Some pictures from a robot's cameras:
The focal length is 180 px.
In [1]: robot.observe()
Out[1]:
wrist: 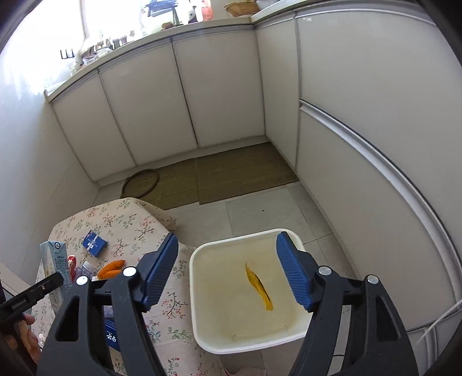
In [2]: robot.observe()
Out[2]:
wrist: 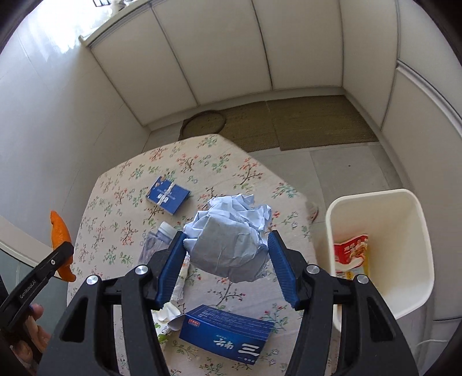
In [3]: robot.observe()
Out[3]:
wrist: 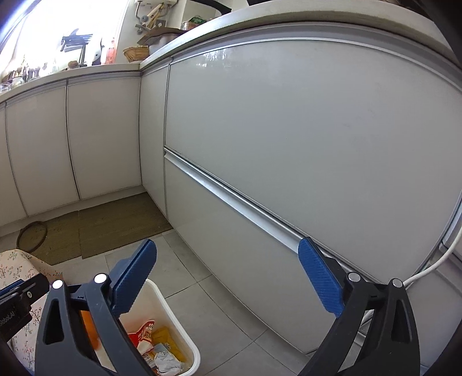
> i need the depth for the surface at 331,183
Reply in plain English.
About 209 mm.
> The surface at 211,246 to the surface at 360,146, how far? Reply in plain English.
Best guess: 444 mm.
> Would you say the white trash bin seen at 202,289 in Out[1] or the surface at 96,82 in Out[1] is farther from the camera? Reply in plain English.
I'd go with the surface at 96,82 in Out[1].
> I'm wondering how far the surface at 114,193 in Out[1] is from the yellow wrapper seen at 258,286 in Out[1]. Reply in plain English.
Roughly 1047 mm.
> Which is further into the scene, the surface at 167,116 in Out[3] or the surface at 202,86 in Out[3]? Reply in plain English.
Looks like the surface at 167,116 in Out[3].
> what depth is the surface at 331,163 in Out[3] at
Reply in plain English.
203 mm from the camera.
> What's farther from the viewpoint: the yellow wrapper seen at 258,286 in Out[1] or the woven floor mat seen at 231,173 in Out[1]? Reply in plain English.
the woven floor mat
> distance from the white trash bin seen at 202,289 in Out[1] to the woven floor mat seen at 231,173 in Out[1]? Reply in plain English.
Roughly 684 mm in a straight line.
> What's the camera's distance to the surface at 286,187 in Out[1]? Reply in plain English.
Maybe 812 mm.
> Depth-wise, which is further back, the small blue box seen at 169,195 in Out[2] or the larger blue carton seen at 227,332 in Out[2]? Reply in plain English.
The small blue box sits farther back.
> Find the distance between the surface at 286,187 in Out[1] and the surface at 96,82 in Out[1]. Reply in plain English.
The distance is about 1127 mm.
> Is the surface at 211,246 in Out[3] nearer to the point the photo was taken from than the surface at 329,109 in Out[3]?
no
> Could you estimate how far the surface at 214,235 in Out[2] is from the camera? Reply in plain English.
The camera is 106 mm from the surface at 214,235 in Out[2].
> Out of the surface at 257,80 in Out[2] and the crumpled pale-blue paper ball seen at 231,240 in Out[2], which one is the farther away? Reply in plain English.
It would be the surface at 257,80 in Out[2].
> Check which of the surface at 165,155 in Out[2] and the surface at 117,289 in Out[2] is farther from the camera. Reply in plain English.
The surface at 165,155 in Out[2] sits farther back.
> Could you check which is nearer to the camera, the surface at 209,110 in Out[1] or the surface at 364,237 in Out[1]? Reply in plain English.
That's the surface at 364,237 in Out[1].
